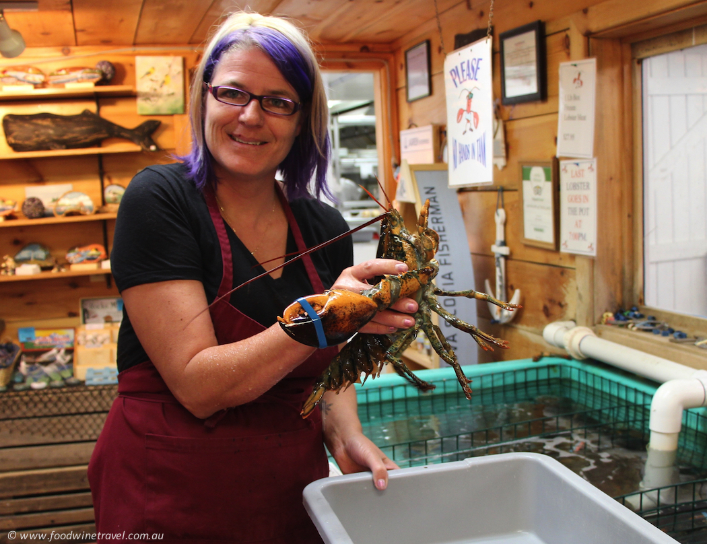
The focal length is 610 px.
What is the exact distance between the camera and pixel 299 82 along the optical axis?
1.14 meters

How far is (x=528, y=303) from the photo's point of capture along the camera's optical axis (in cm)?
279

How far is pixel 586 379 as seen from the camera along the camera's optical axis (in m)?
2.25

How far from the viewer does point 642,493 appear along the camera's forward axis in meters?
1.24

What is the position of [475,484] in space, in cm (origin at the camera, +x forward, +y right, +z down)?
(110, 22, 38)

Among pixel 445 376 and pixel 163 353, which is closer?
pixel 163 353

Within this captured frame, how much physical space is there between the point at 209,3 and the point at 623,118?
1.84m

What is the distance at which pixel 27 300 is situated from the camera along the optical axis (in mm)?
3539

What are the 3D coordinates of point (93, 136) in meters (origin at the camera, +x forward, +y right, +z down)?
(3.44, -1.47, -0.77)

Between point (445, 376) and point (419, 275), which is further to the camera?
point (445, 376)

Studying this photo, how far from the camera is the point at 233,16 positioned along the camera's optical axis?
1174mm

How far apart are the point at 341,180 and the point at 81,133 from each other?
2354 millimetres

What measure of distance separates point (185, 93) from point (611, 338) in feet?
8.81

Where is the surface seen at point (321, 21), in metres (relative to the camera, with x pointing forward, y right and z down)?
(3.24, -0.17, -1.33)

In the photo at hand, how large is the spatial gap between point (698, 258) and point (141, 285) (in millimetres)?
2010

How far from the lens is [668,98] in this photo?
2227mm

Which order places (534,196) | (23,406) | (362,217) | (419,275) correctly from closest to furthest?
(419,275), (534,196), (23,406), (362,217)

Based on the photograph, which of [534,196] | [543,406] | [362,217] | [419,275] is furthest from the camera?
[362,217]

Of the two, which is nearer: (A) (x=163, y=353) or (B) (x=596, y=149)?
(A) (x=163, y=353)

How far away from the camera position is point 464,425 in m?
1.91

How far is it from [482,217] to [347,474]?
2218mm

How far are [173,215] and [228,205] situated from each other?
15cm

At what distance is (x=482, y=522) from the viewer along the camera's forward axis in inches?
43.4
